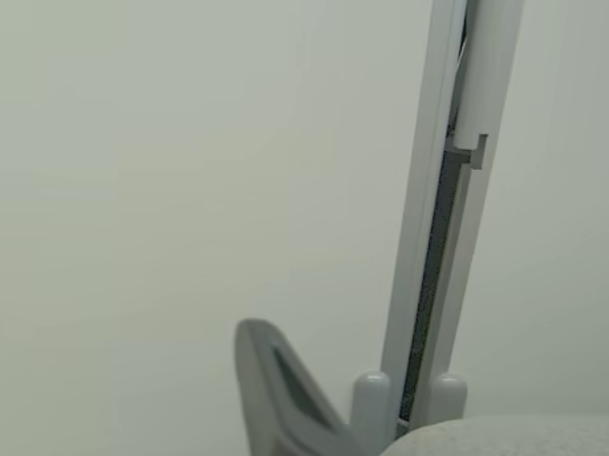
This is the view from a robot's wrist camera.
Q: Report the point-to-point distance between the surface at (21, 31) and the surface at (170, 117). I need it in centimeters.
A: roughly 16.2 cm
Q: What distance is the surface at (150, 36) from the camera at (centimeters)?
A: roughly 61.3 cm
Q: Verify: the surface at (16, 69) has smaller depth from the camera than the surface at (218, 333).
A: yes
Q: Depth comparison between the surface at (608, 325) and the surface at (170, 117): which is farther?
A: the surface at (608, 325)
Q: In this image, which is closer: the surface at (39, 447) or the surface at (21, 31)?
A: the surface at (21, 31)
